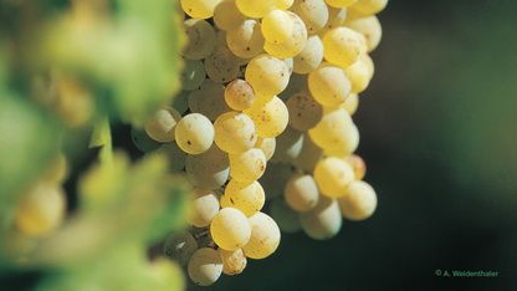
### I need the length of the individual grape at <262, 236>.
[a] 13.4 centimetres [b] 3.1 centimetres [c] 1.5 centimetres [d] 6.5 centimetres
c

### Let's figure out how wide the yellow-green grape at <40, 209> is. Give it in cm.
1.4 centimetres.

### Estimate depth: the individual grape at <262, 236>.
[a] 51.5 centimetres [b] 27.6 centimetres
a

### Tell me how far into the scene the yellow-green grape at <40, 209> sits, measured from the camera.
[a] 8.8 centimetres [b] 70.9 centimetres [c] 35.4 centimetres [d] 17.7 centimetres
c

